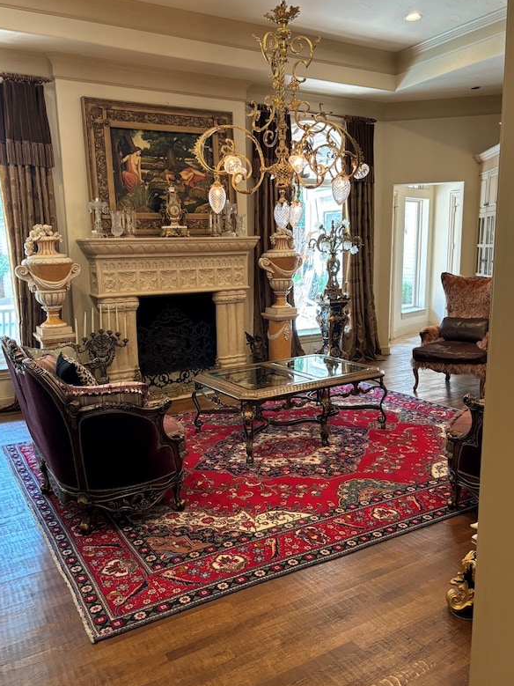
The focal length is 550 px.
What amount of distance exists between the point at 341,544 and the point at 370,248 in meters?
5.02

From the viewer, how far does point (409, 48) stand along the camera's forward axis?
628 centimetres

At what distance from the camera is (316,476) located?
374 centimetres

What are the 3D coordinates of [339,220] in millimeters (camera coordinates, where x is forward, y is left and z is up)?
(7319, -1090, 1617)

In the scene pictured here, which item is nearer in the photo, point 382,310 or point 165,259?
point 165,259

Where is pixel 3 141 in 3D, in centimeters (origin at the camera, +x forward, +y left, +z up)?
(500, 227, 181)

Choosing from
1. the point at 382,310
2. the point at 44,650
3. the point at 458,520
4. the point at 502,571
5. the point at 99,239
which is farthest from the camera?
the point at 382,310

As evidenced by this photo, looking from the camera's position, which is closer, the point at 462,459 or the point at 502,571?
the point at 502,571

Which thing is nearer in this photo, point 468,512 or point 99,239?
point 468,512

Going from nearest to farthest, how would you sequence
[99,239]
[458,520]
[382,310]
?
1. [458,520]
2. [99,239]
3. [382,310]

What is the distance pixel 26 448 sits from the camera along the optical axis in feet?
14.4

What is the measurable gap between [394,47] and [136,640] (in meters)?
6.43

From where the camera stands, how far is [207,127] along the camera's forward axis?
5948 millimetres

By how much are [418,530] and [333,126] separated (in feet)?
8.48

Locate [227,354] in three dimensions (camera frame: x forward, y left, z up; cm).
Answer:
(626, 33, -13)

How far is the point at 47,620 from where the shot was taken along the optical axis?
2.38 meters

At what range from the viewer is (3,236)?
5.39m

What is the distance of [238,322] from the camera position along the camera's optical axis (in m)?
6.31

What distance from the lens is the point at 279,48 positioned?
371 cm

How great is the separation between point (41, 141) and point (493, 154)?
5.35m

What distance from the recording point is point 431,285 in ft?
30.3

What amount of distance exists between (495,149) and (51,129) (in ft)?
16.9

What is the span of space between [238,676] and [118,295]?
4.04 meters
